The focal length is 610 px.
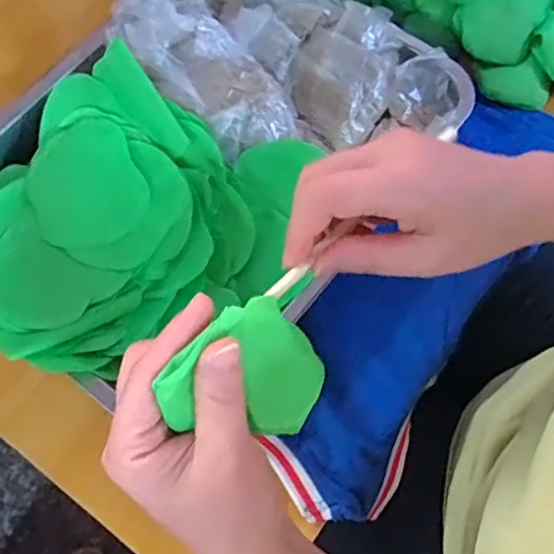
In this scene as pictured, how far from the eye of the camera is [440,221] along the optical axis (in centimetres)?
27.5

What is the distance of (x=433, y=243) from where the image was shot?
283 mm

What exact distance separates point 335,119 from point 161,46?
0.452ft

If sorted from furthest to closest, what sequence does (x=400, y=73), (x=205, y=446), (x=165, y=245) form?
(x=400, y=73) → (x=165, y=245) → (x=205, y=446)

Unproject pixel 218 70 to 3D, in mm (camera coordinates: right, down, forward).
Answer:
(-41, -147, 433)

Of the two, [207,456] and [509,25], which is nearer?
[207,456]

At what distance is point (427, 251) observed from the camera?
0.28 metres

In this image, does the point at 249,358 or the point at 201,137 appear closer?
the point at 249,358

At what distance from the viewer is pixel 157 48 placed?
1.452ft

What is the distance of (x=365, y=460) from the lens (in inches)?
15.77

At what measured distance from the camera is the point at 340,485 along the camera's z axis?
0.39 m

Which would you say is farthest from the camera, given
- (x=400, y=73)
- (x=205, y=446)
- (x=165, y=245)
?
(x=400, y=73)

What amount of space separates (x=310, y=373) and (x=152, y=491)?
0.270 feet

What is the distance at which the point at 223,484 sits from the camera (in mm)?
248

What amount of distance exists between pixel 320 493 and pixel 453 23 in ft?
1.23

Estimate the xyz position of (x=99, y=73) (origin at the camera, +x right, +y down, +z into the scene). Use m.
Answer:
(-0.121, -0.139, 0.416)

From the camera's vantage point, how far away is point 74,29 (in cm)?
70.1

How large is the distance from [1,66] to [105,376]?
0.41 m

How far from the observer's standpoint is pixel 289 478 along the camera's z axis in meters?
0.39

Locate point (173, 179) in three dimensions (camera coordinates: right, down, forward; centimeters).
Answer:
(-7.0, -6.6, 41.4)

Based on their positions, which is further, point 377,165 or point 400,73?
point 400,73

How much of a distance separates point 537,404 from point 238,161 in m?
0.27

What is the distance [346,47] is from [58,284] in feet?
0.87
